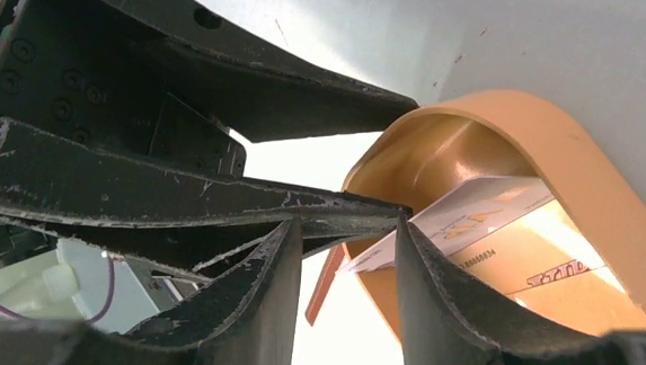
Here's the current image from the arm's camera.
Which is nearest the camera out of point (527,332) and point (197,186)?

The nearer to the camera, of point (527,332) and point (197,186), is point (527,332).

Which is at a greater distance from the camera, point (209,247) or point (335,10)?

Between point (335,10) and point (209,247), the one that lies farther from the camera is point (335,10).

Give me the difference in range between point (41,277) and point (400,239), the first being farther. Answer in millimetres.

The range offset of point (41,277) beyond point (400,239) is 768 millimetres.

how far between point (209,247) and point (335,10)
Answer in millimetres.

Point (335,10) lies at a distance from point (209,247) of about 125 millimetres.

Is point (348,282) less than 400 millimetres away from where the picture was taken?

Yes

